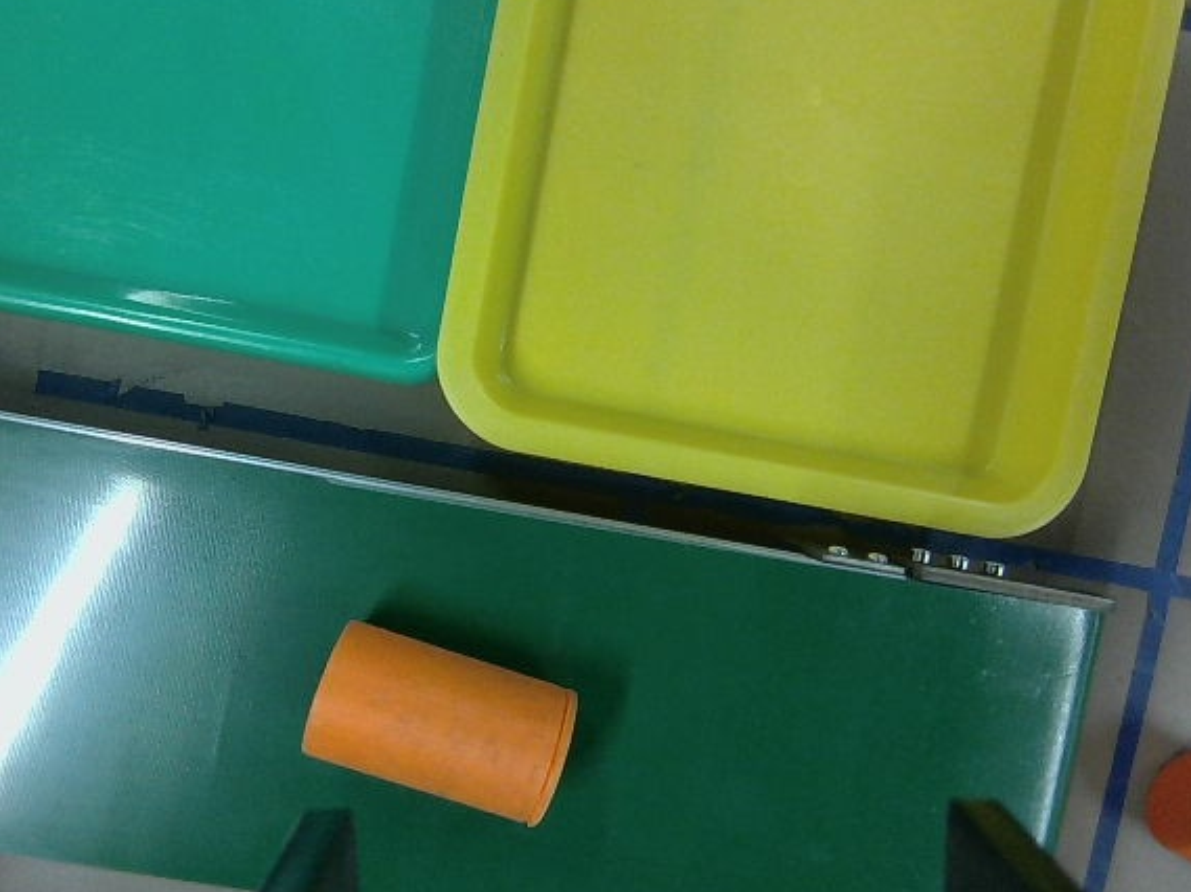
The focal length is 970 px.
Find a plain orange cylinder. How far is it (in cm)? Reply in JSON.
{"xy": [415, 715], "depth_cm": 31.6}
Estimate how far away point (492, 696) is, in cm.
32.1
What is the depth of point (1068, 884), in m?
0.118
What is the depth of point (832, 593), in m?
0.344
